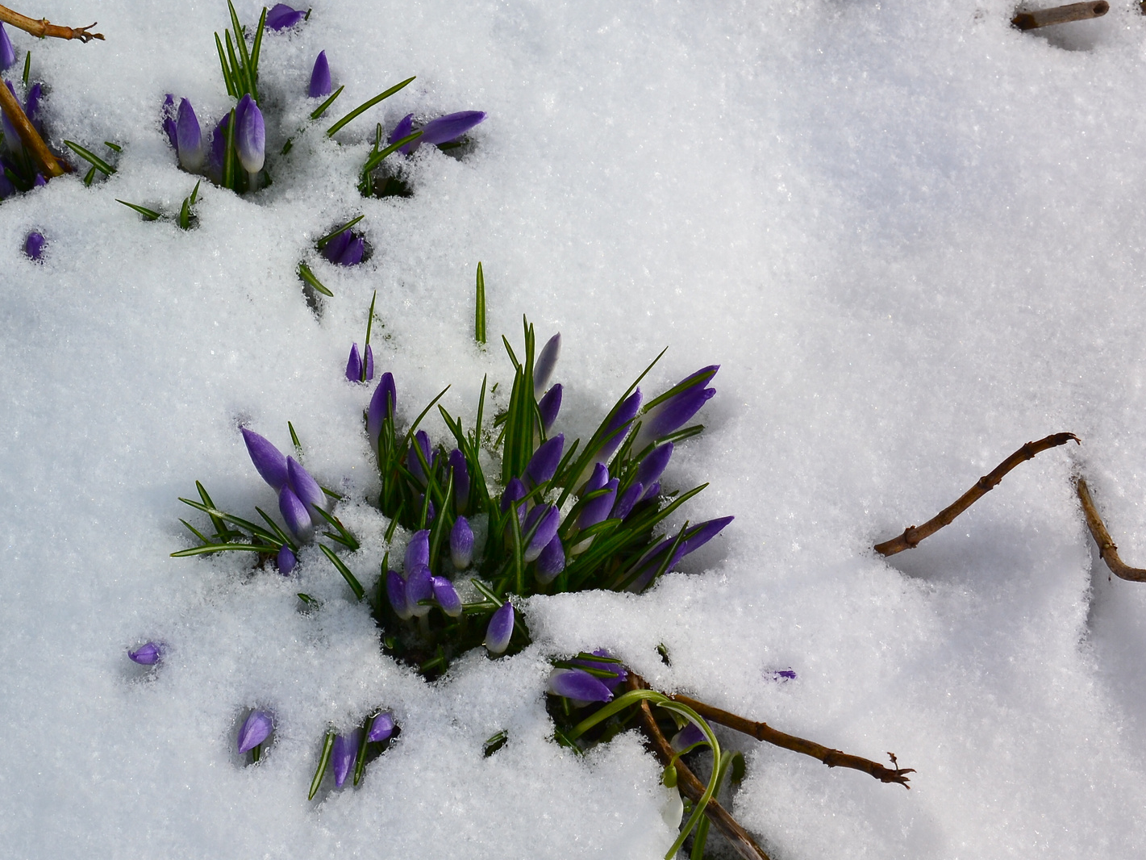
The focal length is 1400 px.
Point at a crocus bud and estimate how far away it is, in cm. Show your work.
Pixel: (249, 135)
Endpoints: (247, 95), (252, 174)
Span in the image = √((252 - 247)² + (174 - 95)²) = 79 px
Actual span ≈ 3.8 cm
Depth = focal length · actual span / span in the image = 1400 · 3.8 / 79 = 67.3 cm
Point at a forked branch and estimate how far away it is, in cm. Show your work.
Pixel: (972, 493)
Endpoints: (881, 553), (1073, 434)
Span in the image = √((1073 - 881)² + (553 - 434)²) = 226 px
Actual span ≈ 10.1 cm
Depth = focal length · actual span / span in the image = 1400 · 10.1 / 226 = 62.6 cm
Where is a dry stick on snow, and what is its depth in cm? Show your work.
Pixel: (797, 744)
Endpoints: (669, 697), (910, 787)
Span in the image = √((910 - 669)² + (787 - 697)²) = 257 px
Actual span ≈ 10.5 cm
Depth = focal length · actual span / span in the image = 1400 · 10.5 / 257 = 57.2 cm
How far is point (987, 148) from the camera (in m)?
0.759
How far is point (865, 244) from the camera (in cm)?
73.4
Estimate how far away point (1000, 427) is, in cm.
68.8
